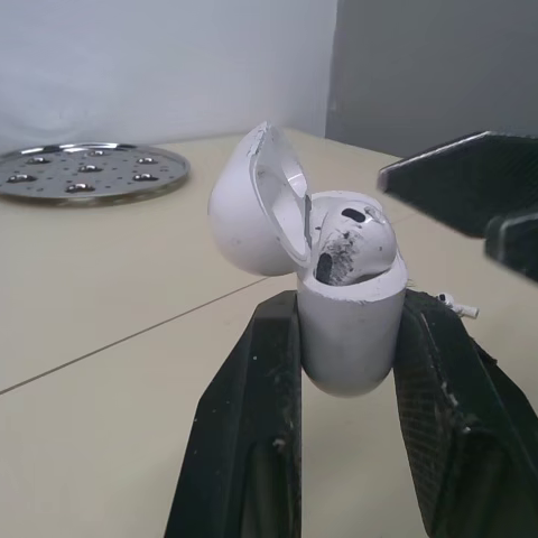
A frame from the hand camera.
Prompt: which way does the lid need to move to get to the white earbud? left or right? Format: JSON
Response: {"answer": "right"}

Prompt: At a 3 centimeters opening, is the white earbud too wide for the gripper fingers? Format: JSON
Response: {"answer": false}

